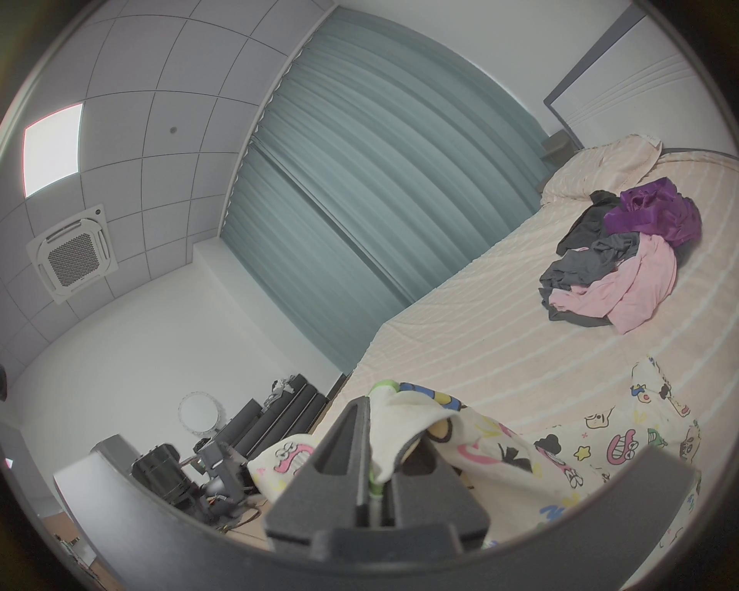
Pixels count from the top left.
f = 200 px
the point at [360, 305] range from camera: 2.1 m
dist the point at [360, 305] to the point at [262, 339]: 1.4 m
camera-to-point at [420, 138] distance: 1.2 m
